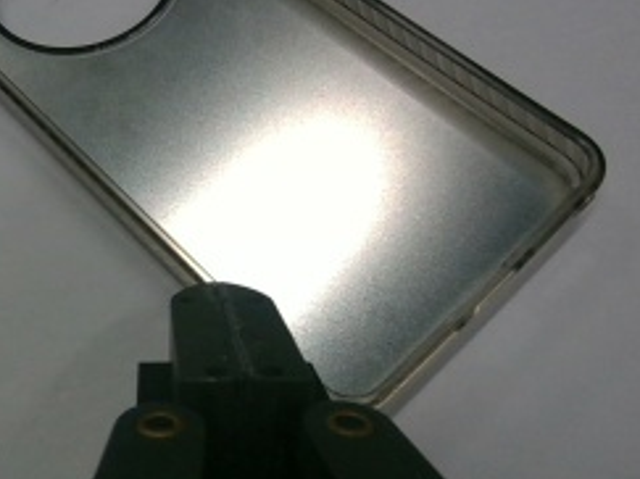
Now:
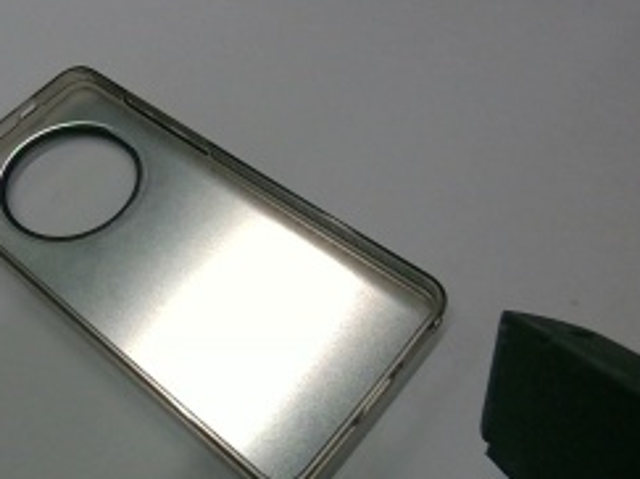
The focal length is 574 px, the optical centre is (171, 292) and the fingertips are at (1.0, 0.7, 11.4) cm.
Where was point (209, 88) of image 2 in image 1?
out of view
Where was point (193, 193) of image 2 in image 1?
[245, 5]
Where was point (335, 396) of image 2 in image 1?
[425, 289]
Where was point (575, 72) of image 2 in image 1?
out of view
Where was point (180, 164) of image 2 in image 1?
out of view
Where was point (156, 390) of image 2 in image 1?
[175, 255]
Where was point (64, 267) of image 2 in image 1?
[61, 87]
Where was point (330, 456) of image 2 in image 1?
[421, 366]
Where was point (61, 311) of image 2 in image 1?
[54, 144]
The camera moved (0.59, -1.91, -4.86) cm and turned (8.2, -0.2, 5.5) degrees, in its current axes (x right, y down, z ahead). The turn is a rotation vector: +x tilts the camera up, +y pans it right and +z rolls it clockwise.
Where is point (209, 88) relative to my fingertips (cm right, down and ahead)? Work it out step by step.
Same point in image 1: out of view, so can't triangulate
Estimated depth ≈ 23.8 cm
Right of the camera = (x - centre x) × depth / focal length = (209 - 171) × 23.8 / 574 = 1.6 cm
Down from the camera = (y - centre y) × depth / focal length = (88 - 292) × 23.8 / 574 = -8.5 cm
Offset = (right, down, depth) - fingertips = (1.6, -8.5, 23.8) - (1.0, 0.7, 11.4) = (0.6, -9.2, 12.4) cm
Between the fingers? no
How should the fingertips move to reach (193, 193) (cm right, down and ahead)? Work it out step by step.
Same point in image 1: (245, 5)
Lens distortion: small
With the camera's turn undone = (245, 5) rotated by (-8.2, 0.2, -5.5) degrees = (220, 96)
Disparity in y = 96 - 193 = -97 px
Pixels from centre = 96 - 292 = -196 px
Depth = (focal length × move down - pixels from centre × move ahead) / disparity = (574 × (-1.91) - (-196) × (-4.86)) / (-97) = (-1096.34 - 952.56) / (-97) = -2048.9 / (-97) = 21.1 cm
Right of the camera = (x - centre x) × depth / focal length = (193 - 171) × 21.1 / 574 = 0.8 cm
Down from the camera = (y - centre y) × depth / focal length = (193 - 292) × 21.1 / 574 = -3.6 cm
Offset = (right, down, depth) - fingertips = (0.8, -3.6, 21.1) - (1.0, 0.7, 11.4) = (-0.2, -4.3, 9.7) cm
Between the fingers? no
